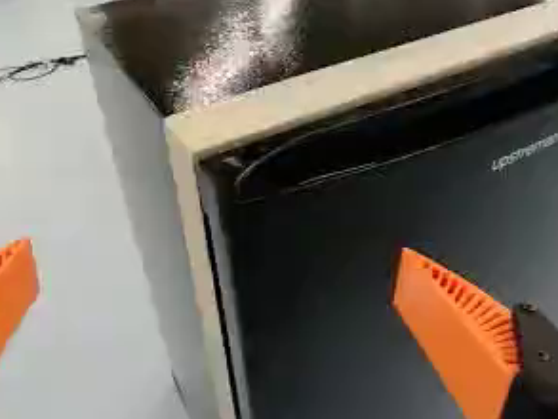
Q1. what is distance of the spot at (284, 355) to the camera
I need it in centimetres. Return JSON.
A1. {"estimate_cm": 33.8}

Q2. Is the gap between the camera and the spot at (105, 208) smaller than 100 centimetres? Return JSON.
A2. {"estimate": false}

Q3. depth from camera for the spot at (35, 250)
I need it in centimetres. Return JSON.
A3. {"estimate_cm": 127.2}

Q4. From where the camera stands, is the fridge at (338, 343) or the spot at (67, 256) closer? Return JSON.
A4. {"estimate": "fridge at (338, 343)"}

Q5. Is the separation between the spot at (355, 54) and the camera under 70 centimetres? Return JSON.
A5. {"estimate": true}

Q6. How far does the spot at (360, 239) lie from the point of view of this shot? I need it in centimetres. Return JSON.
A6. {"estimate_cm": 30.4}

Q7. Estimate depth: the spot at (12, 359). I need it in centimetres. Return JSON.
A7. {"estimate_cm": 101.0}

